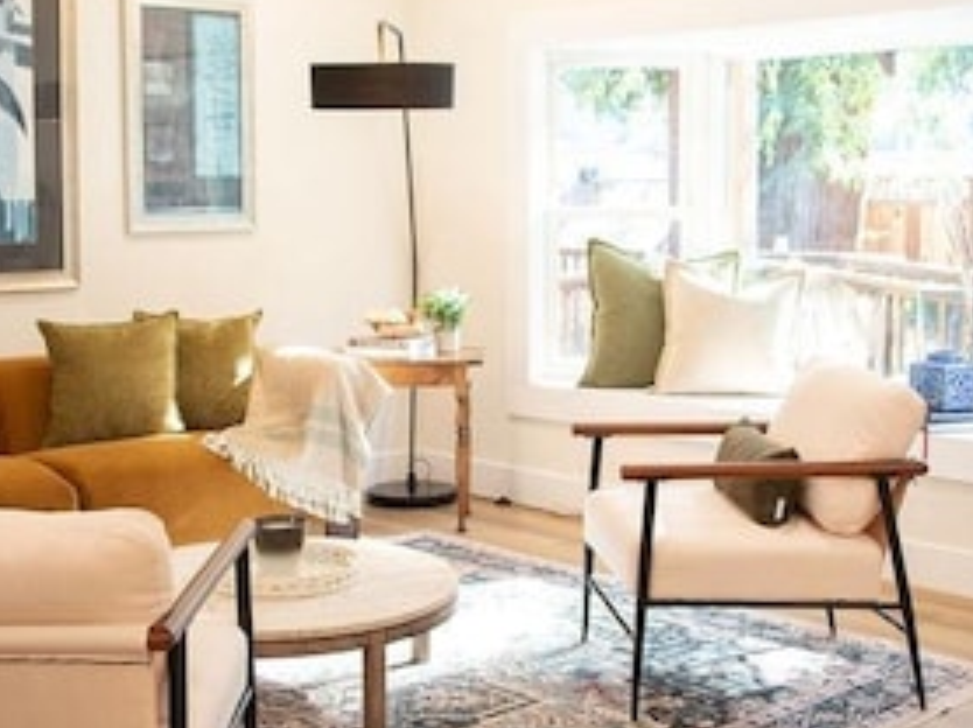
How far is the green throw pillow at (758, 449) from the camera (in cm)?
430.1
